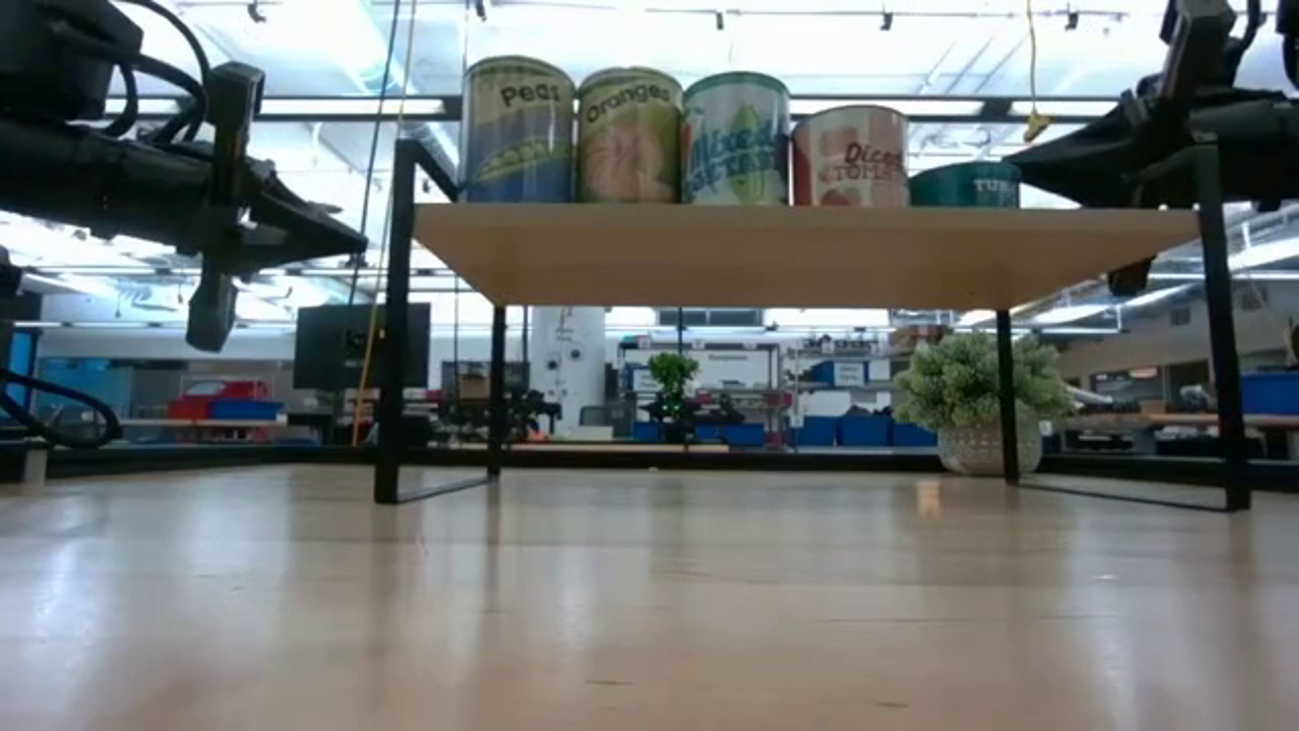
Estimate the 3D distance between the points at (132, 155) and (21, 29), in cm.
7.9
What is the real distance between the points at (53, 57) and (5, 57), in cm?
2.1
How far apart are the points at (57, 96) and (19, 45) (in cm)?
2.8
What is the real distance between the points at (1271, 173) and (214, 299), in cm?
65.1
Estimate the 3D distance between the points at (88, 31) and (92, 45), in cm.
0.7
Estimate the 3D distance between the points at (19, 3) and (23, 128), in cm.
7.0
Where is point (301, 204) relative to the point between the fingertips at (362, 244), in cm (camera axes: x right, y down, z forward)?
-3.3, -2.4, -1.9
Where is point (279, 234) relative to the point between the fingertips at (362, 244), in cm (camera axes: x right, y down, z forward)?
-4.8, -0.3, -2.0
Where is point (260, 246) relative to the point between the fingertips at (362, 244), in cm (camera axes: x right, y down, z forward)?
-4.5, 0.9, -4.5
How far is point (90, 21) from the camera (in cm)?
38.4
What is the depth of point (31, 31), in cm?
36.7
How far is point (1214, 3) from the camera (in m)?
0.339
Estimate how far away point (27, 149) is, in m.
0.364
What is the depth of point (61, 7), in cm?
37.4
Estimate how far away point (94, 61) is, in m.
0.389
